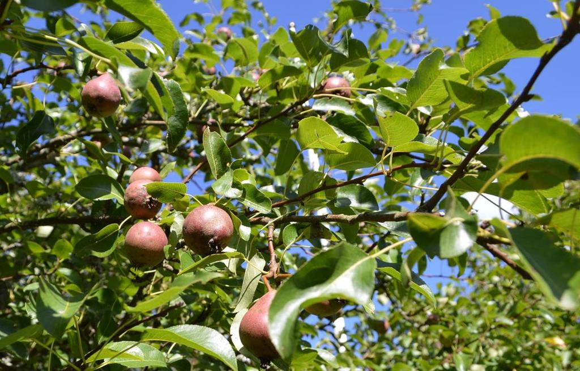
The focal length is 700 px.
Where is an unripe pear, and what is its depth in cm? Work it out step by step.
Position in the image: (259, 329)
Endpoints: (259, 299), (260, 359)
Size in pixels = sqrt((260 - 259)^2 + (359 - 299)^2) = 60 px
Physical size: about 4.6 cm
Depth = focal length * physical size / size in pixels = 700 * 4.6 / 60 = 53.7 cm
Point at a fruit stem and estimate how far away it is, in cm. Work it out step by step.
Position in the image: (272, 258)
Endpoints: (269, 290), (272, 224)
Size in pixels = sqrt((272 - 269)^2 + (290 - 224)^2) = 66 px
Physical size: about 5.5 cm
Depth = focal length * physical size / size in pixels = 700 * 5.5 / 66 = 58.3 cm
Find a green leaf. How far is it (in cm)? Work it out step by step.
Position in the image: (320, 289)
Endpoints: (269, 330), (365, 253)
Size in pixels = sqrt((365 - 269)^2 + (330 - 253)^2) = 123 px
Physical size: about 8.1 cm
Depth = focal length * physical size / size in pixels = 700 * 8.1 / 123 = 46.1 cm
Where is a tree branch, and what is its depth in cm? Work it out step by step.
Position in the image: (333, 218)
Endpoints: (250, 222), (438, 215)
Size in pixels = sqrt((438 - 250)^2 + (222 - 215)^2) = 188 px
Physical size: about 15.7 cm
Depth = focal length * physical size / size in pixels = 700 * 15.7 / 188 = 58.5 cm
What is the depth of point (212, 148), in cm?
64.9
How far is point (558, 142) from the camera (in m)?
0.43
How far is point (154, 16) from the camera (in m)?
0.58
